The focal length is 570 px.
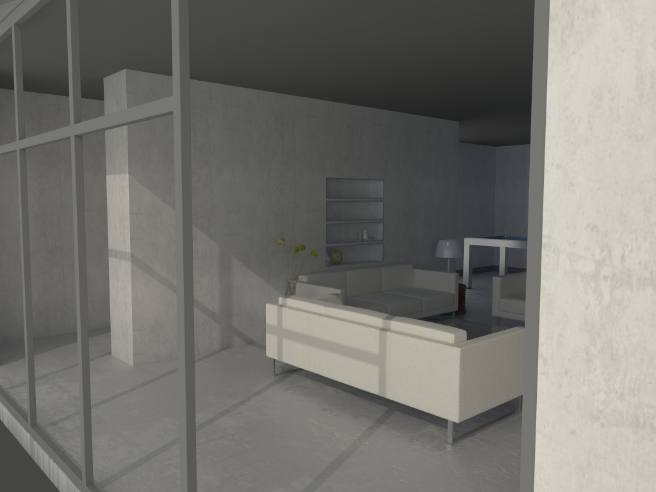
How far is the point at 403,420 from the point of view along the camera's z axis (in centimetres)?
369

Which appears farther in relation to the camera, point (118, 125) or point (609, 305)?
point (118, 125)

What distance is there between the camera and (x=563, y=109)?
0.89 meters

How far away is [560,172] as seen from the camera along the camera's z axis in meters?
0.90

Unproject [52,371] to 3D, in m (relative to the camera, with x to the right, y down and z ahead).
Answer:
(-2.29, 1.04, 4.71)

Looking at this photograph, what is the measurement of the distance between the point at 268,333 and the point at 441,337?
5.53ft

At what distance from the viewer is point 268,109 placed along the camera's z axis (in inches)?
223

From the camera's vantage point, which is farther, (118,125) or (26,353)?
(26,353)

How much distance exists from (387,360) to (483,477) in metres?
0.94

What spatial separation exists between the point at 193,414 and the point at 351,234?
197 inches

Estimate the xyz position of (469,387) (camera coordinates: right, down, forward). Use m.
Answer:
(0.83, 0.82, 3.31)

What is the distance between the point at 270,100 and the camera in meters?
5.66

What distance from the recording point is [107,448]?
3269 millimetres

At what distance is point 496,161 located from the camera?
11.4m

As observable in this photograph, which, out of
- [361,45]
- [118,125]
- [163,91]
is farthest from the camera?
[163,91]

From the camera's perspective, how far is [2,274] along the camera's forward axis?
18.5ft

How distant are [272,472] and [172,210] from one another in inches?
109

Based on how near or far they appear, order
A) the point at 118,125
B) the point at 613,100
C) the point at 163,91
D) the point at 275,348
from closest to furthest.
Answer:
the point at 613,100, the point at 118,125, the point at 275,348, the point at 163,91

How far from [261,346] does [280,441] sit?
2.22m

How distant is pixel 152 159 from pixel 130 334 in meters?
1.51

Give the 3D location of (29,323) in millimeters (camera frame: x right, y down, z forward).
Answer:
(-1792, 467, 3406)

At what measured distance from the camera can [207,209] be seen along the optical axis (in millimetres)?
5263

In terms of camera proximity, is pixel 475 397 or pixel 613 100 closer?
pixel 613 100
